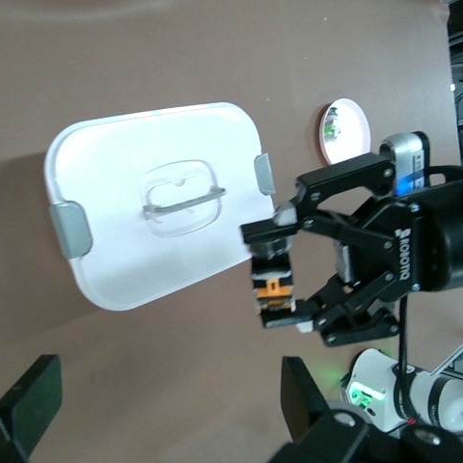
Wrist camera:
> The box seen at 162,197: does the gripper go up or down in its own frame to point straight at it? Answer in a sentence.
Go up.
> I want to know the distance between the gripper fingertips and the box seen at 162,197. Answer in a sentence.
It's 13.9 in.
